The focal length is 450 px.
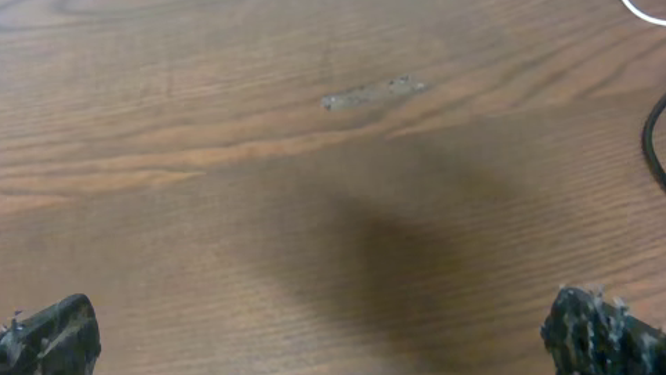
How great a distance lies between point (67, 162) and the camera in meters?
0.35

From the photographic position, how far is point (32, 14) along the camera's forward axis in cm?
45.0

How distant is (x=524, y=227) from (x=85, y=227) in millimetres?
307

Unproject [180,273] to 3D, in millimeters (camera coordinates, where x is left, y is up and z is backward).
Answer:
(103, -58, -300)

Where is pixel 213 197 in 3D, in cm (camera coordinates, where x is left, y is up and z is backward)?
(8.8, -0.7, -32.6)

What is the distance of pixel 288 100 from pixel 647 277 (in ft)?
0.89

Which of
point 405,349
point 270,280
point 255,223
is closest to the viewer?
point 405,349

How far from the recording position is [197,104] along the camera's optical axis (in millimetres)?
371

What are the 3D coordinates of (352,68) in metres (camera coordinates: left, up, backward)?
(-0.016, 0.100, -0.375)

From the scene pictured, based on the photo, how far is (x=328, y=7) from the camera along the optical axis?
1.362 ft

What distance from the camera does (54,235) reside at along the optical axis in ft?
1.05

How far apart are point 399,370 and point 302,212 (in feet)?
0.39

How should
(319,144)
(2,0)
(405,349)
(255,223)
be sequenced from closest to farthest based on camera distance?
(405,349) → (255,223) → (319,144) → (2,0)

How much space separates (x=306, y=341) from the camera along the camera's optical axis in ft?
0.90

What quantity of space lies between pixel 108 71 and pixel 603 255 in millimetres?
417

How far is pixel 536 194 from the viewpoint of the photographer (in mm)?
307

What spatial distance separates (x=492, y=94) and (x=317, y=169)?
14.7cm

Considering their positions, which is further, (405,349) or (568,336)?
(405,349)

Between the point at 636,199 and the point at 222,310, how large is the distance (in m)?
0.28

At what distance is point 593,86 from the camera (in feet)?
1.14

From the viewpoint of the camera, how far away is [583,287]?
0.28 m

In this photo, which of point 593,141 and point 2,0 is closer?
point 593,141

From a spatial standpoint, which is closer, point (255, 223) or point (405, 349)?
point (405, 349)
